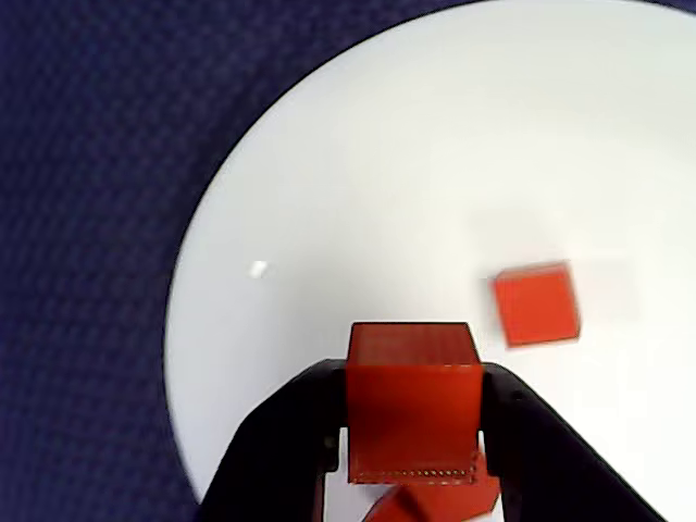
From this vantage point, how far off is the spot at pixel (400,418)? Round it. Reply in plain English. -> The depth is 10cm.
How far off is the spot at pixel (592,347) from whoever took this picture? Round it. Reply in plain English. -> The camera is 19cm from the spot at pixel (592,347).
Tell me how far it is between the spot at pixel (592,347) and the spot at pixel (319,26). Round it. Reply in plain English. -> Looks like 14cm.
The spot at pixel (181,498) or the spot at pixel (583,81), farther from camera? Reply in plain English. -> The farther one is the spot at pixel (181,498).
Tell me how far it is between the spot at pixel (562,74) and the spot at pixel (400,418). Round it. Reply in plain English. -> approx 12cm
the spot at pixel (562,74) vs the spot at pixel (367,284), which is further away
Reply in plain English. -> I'd go with the spot at pixel (367,284).
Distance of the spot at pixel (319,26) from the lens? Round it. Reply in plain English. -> Somewhere near 19cm.
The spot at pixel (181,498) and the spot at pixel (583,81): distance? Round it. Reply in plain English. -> They're about 21cm apart.
